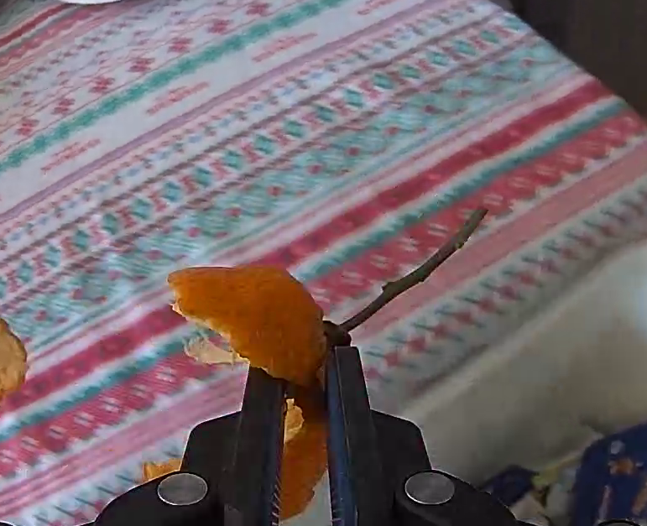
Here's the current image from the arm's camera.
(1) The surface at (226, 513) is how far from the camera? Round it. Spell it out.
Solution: Eight centimetres.
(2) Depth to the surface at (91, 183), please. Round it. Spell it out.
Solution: Thirty-two centimetres.
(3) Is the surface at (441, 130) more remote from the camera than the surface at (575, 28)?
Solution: No.
